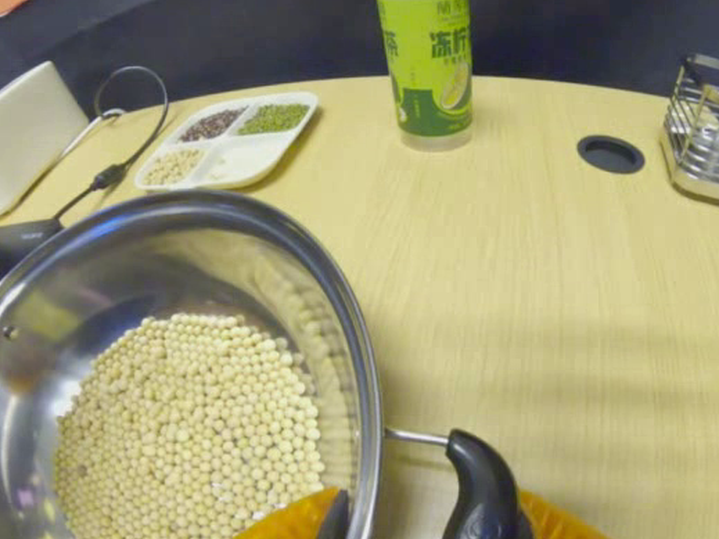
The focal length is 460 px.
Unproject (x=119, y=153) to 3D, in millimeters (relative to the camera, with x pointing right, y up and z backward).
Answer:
(-302, 174, -482)

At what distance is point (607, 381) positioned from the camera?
19.2cm

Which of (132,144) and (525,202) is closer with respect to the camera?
(525,202)

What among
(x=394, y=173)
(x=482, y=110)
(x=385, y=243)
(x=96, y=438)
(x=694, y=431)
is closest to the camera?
(x=694, y=431)

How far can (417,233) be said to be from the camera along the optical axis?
11.45 inches

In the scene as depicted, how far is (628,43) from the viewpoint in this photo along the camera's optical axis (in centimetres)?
42.8

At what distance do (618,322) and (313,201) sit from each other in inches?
9.29

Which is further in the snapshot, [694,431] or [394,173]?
[394,173]

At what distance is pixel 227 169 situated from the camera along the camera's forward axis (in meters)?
0.374

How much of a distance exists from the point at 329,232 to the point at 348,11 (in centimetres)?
41.9

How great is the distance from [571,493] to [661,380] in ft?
0.279

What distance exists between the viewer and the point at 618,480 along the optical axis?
157 mm

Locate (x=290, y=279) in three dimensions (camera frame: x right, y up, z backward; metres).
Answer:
(-0.030, -0.004, -0.193)

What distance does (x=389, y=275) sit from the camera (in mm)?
273

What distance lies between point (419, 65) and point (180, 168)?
0.236 m

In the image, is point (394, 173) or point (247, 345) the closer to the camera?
point (247, 345)

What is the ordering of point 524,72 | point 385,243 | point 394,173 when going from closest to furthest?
point 385,243 → point 394,173 → point 524,72

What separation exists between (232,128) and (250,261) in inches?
10.57

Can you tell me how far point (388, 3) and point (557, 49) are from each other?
13.42 inches

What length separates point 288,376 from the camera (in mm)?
215

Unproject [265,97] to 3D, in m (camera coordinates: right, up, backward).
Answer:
(-0.110, 0.222, -0.460)

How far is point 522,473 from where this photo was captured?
173 mm

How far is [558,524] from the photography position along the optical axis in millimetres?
95
